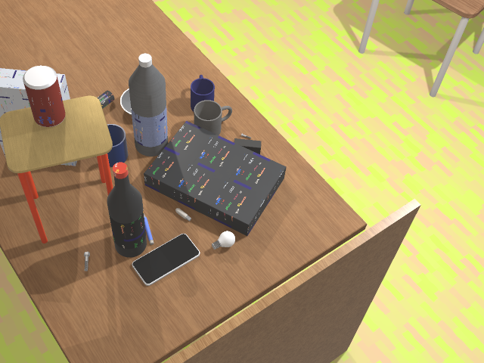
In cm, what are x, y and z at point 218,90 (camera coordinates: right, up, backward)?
(-6.9, 26.3, -189.4)

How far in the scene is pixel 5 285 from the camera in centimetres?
219.4

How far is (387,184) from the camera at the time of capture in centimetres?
254.6

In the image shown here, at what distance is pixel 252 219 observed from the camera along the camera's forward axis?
1.579 metres

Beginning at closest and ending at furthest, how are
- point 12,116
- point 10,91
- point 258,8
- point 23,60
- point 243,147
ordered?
1. point 12,116
2. point 10,91
3. point 243,147
4. point 23,60
5. point 258,8

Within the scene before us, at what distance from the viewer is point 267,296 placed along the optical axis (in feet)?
4.258

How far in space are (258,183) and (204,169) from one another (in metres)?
0.141

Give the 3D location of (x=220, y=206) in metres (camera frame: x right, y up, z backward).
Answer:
(-0.052, -0.061, -1.594)

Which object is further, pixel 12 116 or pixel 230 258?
pixel 230 258

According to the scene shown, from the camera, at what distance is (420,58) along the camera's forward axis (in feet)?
9.771

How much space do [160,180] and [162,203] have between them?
0.207 feet

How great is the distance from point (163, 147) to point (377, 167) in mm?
1133

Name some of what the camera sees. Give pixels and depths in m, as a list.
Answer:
- can (44, 96): 1.310 m
- mug (209, 113): 1.803 m

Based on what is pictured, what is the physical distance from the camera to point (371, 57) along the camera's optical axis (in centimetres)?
296.1

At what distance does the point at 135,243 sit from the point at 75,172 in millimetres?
304

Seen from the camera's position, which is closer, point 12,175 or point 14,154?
point 14,154

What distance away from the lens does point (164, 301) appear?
4.907ft

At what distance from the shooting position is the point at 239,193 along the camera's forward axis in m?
1.622
